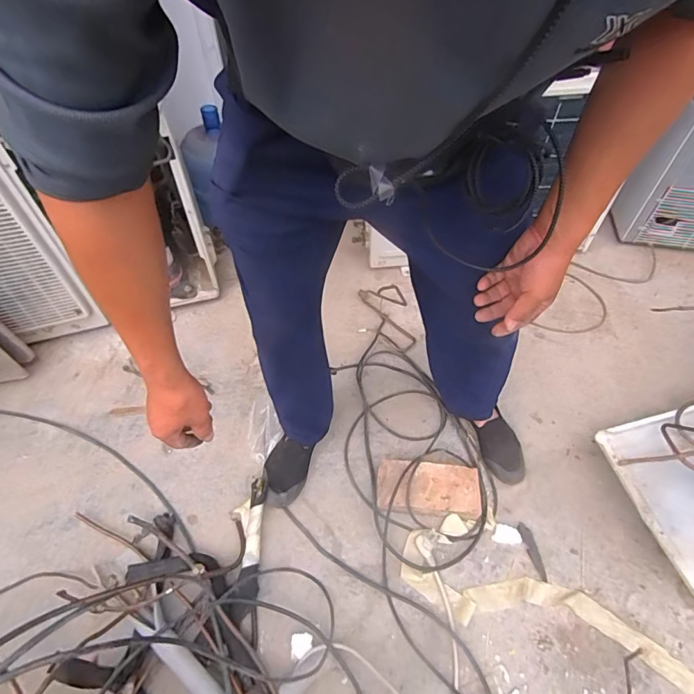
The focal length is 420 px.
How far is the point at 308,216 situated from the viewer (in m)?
0.561

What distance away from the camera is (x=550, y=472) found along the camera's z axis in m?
1.083

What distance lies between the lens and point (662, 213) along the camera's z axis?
1572 mm

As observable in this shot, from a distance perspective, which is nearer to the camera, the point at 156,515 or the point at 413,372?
the point at 156,515

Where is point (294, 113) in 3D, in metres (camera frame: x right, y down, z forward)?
(-0.035, -0.156, 0.281)

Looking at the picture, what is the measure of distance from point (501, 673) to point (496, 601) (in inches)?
4.85

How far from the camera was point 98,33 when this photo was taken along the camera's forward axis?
0.219 meters

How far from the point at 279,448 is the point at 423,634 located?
0.518 m

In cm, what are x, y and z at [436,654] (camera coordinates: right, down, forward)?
(18.0, 61.9, 84.4)

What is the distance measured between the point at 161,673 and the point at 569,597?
857 millimetres

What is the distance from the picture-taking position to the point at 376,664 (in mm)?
834

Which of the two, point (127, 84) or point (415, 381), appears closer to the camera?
point (127, 84)

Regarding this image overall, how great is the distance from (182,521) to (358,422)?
49.9 centimetres

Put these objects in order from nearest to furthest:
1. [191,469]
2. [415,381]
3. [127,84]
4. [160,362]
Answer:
[127,84] → [160,362] → [191,469] → [415,381]

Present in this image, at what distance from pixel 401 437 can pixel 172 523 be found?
60.2cm

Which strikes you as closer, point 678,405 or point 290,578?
point 290,578

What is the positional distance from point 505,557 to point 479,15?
1.029 meters

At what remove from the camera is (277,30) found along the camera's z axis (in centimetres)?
22.0

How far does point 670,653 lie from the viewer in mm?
859

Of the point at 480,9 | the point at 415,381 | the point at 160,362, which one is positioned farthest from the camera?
the point at 415,381

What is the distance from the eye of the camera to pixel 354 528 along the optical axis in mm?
992

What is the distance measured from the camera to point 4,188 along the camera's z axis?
990 millimetres

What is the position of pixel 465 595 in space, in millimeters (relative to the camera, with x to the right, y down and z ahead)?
(255, 535, 904)
